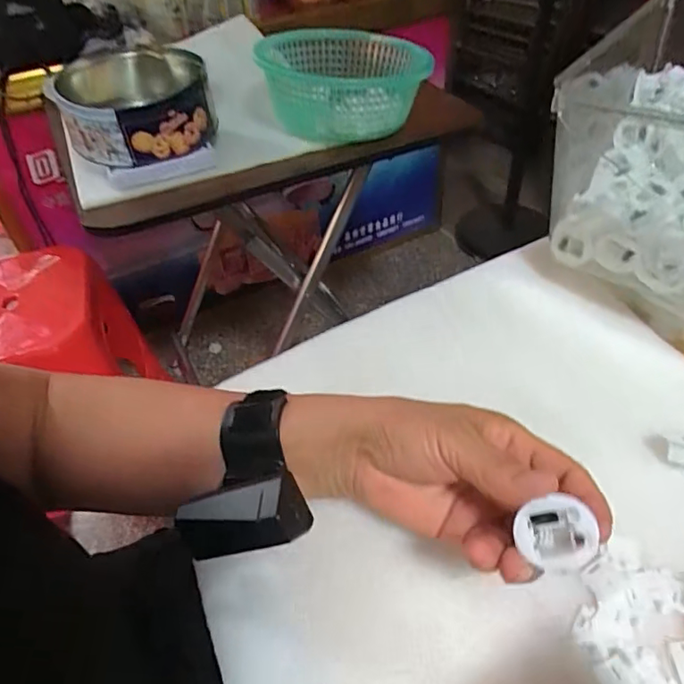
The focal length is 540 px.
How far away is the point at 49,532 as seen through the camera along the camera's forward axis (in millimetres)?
330

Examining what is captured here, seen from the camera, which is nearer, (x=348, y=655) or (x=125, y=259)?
(x=348, y=655)

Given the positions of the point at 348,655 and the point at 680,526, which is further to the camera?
the point at 680,526

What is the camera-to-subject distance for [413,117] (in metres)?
0.773

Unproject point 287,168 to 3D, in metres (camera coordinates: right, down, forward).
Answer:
(-0.076, -0.239, 0.744)

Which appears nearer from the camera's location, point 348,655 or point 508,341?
point 348,655

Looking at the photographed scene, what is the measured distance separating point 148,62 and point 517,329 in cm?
68.1

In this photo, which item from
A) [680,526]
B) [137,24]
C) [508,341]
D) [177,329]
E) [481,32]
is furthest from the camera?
[481,32]

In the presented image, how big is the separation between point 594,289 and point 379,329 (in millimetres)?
179

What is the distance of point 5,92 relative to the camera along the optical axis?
1054 mm

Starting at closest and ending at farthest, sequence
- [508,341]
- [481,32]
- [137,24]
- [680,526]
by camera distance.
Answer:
[680,526] → [508,341] → [137,24] → [481,32]

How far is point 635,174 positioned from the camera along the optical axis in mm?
458

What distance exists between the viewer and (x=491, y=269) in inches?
17.52

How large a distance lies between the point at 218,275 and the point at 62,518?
4.183 ft

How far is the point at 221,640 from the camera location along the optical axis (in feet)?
0.961

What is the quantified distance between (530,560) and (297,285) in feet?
2.516

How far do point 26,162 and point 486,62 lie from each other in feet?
6.687

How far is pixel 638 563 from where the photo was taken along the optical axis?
29.6 cm

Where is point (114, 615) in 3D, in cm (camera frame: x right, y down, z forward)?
(-14.3, 17.2, 34.0)

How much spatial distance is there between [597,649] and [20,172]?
1.288 meters

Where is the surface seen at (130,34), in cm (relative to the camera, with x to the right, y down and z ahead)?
(-46.1, -67.2, 118.0)

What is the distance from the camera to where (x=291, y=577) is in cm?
30.6

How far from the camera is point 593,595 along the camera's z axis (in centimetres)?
28.5
